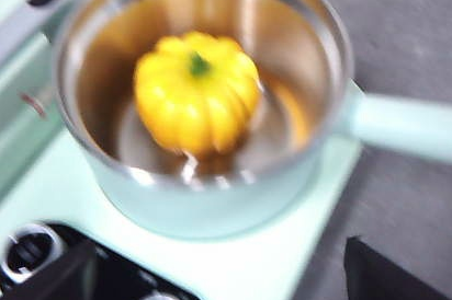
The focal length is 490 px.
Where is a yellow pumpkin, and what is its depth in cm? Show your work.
Position in the image: (195, 93)
Edges: (133, 83), (256, 106)
Size in the image = √((256 − 133)² + (106 − 83)²) = 125 px
Actual size ≈ 7.7 cm
Depth = focal length × actual size ÷ size in the image = 490 × 7.7 ÷ 125 = 30.2 cm
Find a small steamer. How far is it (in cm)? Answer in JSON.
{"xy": [198, 193], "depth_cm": 23.0}
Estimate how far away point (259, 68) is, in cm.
32.8
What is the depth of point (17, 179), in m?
0.320
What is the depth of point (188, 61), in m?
0.301
